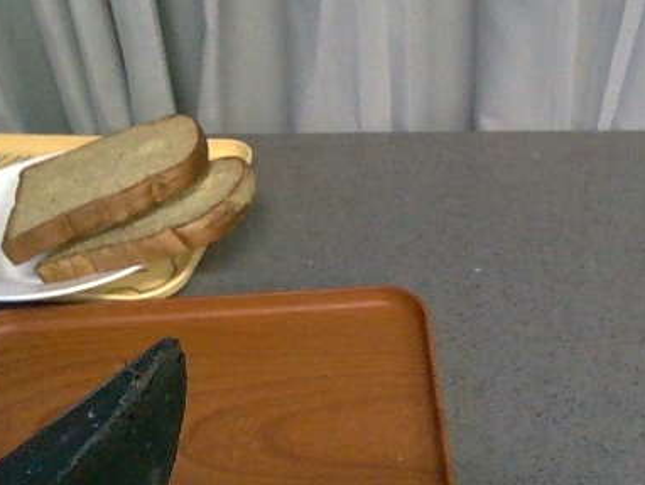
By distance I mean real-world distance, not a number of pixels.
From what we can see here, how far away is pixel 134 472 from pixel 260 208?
0.498m

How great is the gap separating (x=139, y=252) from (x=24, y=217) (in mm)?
85

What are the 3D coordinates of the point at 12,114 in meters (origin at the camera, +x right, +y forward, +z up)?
(-0.316, 0.727, 0.133)

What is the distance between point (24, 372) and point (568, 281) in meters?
0.366

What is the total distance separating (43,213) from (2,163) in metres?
0.236

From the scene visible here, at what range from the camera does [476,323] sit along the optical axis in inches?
17.50

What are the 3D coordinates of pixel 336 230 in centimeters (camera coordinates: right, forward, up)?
(1.3, 54.5, 1.0)

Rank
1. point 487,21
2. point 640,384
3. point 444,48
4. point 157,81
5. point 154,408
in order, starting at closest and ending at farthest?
point 154,408 < point 640,384 < point 487,21 < point 444,48 < point 157,81

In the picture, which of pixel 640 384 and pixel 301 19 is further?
pixel 301 19

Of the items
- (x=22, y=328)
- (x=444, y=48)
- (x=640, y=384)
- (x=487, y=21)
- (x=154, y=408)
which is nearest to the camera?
(x=154, y=408)

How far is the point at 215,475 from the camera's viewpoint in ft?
1.218

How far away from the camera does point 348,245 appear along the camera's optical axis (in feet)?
1.735

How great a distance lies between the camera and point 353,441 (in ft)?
1.240

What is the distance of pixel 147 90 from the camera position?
0.681 metres

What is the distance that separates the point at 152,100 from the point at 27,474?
2.132 ft

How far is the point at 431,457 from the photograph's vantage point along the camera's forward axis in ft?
1.196

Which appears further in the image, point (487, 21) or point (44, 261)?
point (487, 21)

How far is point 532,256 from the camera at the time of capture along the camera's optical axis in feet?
1.625

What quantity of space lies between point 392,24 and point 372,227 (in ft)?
0.659

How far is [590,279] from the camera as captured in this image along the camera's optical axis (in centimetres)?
46.8

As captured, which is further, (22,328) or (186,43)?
(186,43)

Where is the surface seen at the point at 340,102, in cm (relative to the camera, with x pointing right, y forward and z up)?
(1.8, 66.0, 13.8)

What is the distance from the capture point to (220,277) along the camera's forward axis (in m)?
0.511
